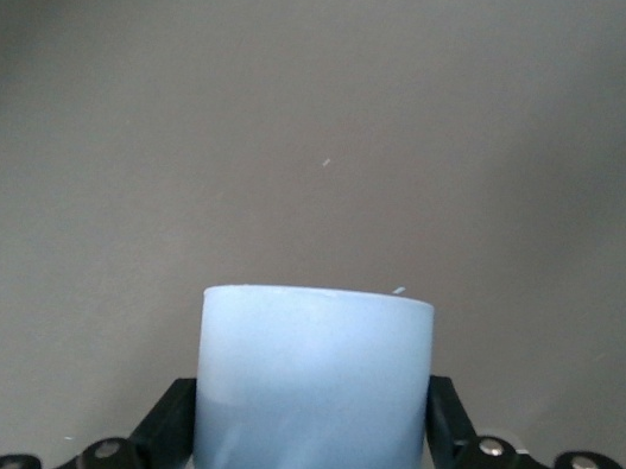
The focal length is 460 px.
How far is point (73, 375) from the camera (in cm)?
50.4
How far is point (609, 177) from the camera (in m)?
0.45
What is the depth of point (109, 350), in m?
0.50
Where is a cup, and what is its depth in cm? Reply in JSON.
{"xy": [313, 375], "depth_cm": 12.1}
